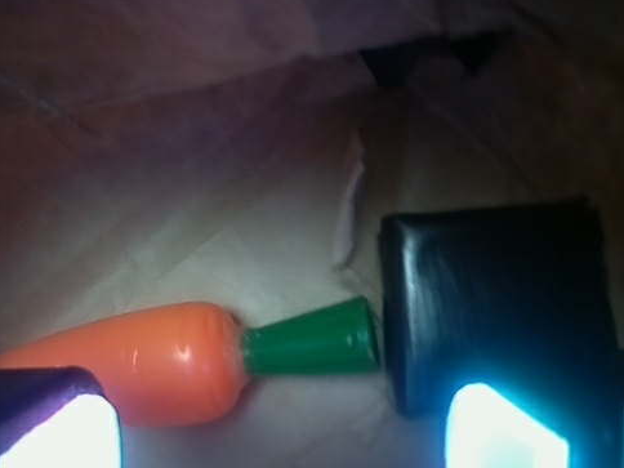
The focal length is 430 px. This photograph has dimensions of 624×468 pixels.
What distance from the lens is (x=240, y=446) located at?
11.0 cm

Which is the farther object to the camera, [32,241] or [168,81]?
[32,241]

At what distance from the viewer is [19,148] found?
98 mm

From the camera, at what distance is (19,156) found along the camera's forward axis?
99mm

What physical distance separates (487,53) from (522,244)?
50 mm

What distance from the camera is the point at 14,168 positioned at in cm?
10.0

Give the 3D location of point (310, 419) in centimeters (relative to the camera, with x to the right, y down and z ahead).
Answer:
(0.0, 4.9, 11.2)

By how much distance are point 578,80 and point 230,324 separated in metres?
0.103

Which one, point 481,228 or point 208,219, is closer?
point 481,228

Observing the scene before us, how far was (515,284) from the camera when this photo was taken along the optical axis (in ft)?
0.303

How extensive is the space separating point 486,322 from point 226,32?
2.93 inches

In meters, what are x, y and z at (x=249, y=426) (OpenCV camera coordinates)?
(-0.016, 0.052, 0.112)

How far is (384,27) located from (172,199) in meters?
0.079

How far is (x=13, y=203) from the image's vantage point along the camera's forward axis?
0.104m

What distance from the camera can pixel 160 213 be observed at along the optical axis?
121 millimetres

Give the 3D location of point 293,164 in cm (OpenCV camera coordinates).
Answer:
(-0.5, -2.1, 12.6)

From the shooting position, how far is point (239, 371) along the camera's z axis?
9.9cm

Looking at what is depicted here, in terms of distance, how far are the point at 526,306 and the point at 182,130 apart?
3.78 inches

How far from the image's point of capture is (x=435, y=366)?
3.49 inches

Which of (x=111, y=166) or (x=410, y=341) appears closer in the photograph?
(x=410, y=341)

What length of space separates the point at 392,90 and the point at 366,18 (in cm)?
6.6
